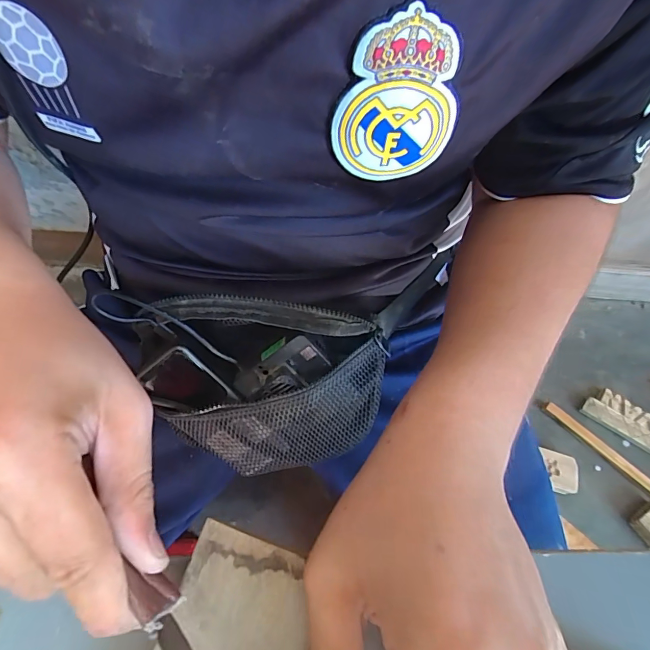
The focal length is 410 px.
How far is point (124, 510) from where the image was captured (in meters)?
0.16

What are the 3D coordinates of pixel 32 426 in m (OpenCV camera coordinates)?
(-0.090, 0.031, 0.126)

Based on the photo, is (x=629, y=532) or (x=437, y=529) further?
(x=629, y=532)

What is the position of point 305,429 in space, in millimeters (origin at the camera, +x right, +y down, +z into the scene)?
(-16, 85, 332)

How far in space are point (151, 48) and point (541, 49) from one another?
0.525 ft

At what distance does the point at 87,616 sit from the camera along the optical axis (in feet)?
0.45

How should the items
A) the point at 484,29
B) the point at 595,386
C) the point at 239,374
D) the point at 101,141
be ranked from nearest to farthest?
the point at 484,29 < the point at 101,141 < the point at 239,374 < the point at 595,386

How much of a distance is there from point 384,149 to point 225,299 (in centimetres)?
15.0

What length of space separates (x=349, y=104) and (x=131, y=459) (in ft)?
0.58

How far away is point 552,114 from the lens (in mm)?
218

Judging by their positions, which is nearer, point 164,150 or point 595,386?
point 164,150

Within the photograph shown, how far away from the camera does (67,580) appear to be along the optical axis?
0.433ft

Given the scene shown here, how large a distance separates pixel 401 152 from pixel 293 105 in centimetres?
5.8

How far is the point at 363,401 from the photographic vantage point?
339mm

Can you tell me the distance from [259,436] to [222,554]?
150mm

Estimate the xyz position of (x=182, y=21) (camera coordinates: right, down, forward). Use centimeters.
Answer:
(-5.4, -11.6, 15.5)

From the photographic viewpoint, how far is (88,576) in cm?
13.2

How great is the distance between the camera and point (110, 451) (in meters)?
0.16

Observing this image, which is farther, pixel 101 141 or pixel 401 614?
pixel 101 141

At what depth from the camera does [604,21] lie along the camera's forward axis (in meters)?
0.16

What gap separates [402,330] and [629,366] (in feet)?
2.35

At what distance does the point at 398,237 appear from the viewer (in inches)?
11.58

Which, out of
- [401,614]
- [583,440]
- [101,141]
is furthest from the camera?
[583,440]
